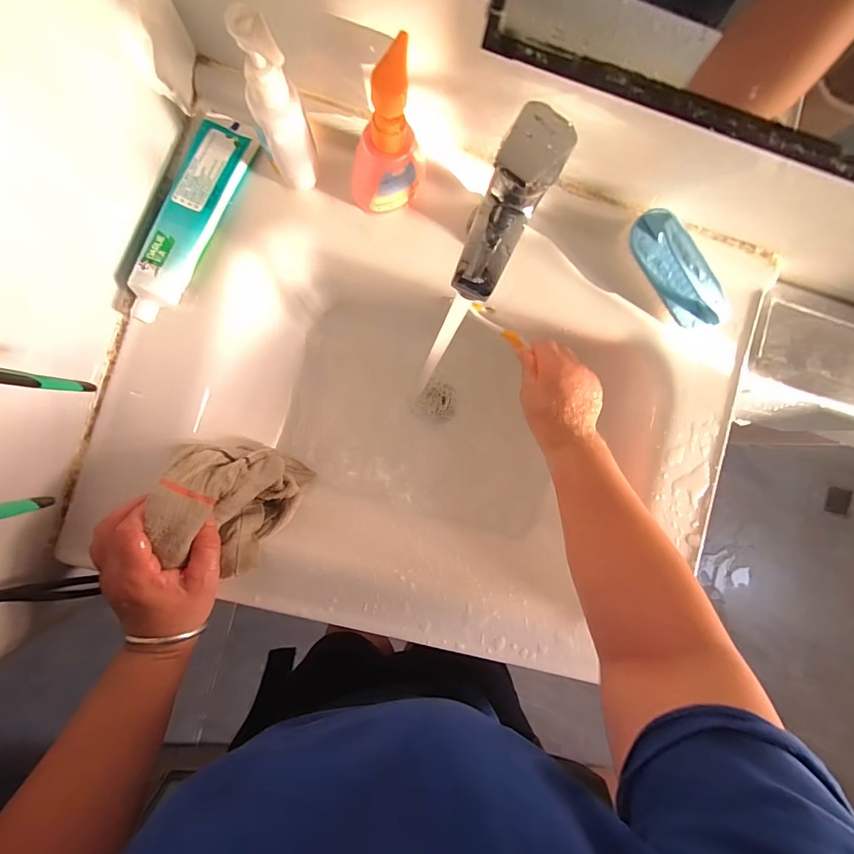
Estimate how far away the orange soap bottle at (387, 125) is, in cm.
32.2
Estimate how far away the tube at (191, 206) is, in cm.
35.6
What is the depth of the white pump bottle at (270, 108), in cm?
30.9
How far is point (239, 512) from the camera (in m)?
0.325
